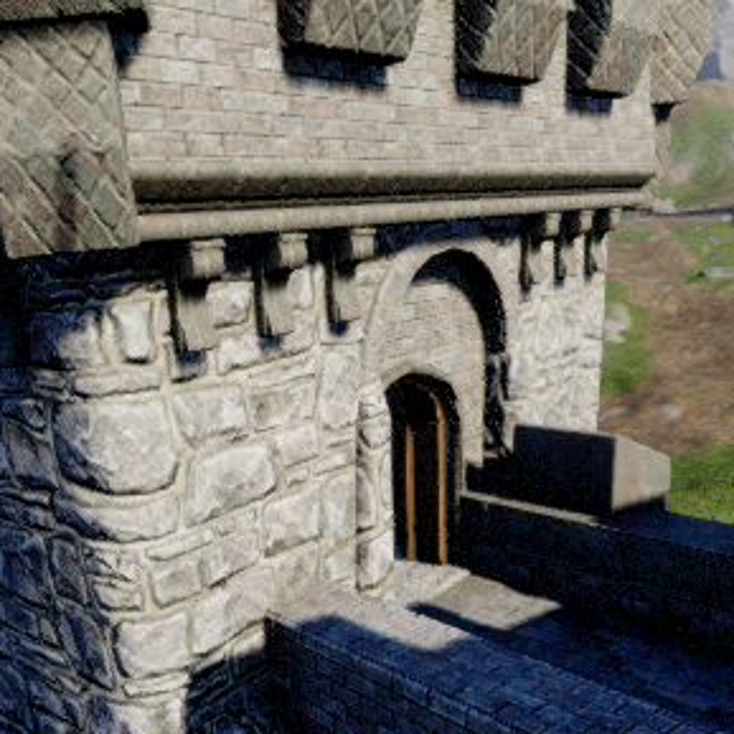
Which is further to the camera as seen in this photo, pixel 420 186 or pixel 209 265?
pixel 420 186

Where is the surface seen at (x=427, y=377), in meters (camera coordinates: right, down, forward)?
(0.68, 0.19, 10.42)

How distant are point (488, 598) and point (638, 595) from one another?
170cm

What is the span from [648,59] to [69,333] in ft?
31.9

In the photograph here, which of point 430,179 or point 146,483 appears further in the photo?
point 430,179

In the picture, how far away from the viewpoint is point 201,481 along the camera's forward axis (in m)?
6.85

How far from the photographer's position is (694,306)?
183 ft

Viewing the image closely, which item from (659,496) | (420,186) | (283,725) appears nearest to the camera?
(283,725)

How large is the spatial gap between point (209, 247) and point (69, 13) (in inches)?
71.6

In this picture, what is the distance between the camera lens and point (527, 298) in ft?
38.1

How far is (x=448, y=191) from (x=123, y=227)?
4.34 meters

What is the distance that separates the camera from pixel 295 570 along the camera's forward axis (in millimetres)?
7935

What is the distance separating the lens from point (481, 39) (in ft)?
28.3

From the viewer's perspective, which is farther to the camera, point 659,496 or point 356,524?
point 659,496

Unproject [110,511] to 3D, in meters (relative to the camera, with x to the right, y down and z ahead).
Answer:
(-2.08, 1.16, 6.27)

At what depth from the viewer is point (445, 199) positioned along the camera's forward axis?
9130mm

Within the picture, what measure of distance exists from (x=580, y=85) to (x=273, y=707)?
25.9 ft

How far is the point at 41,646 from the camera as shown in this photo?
718 cm

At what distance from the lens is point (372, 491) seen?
8.66 meters

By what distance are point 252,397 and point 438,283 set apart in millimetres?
3786

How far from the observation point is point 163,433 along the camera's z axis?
6484 mm

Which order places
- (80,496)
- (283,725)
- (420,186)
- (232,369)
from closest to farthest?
(80,496)
(232,369)
(283,725)
(420,186)

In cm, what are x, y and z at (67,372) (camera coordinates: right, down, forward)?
(-235, 4, 616)
